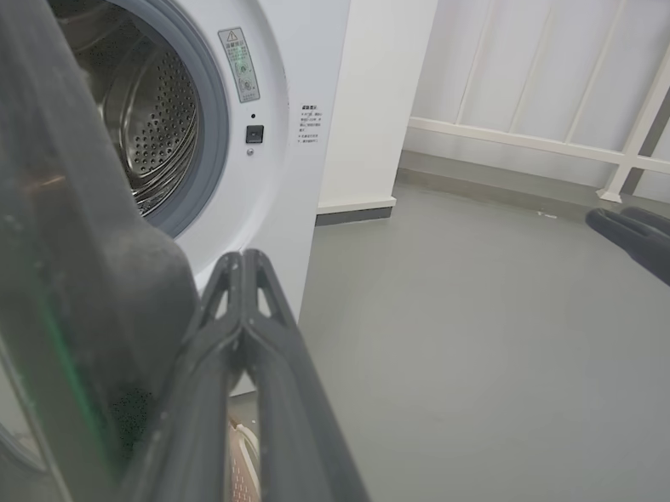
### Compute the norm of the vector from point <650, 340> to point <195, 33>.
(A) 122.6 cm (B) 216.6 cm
(A) 122.6 cm

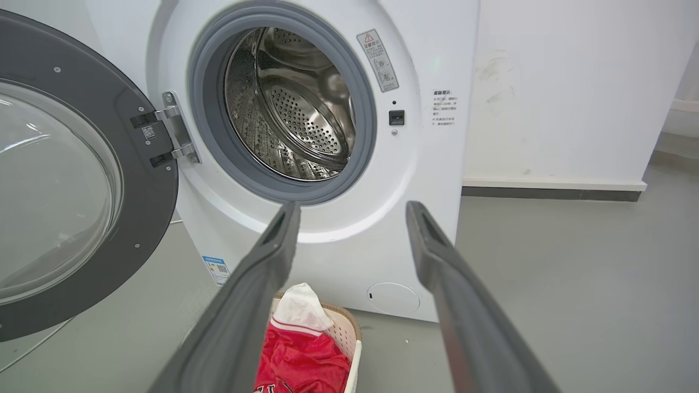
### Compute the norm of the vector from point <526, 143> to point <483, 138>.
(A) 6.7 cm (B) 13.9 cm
(B) 13.9 cm

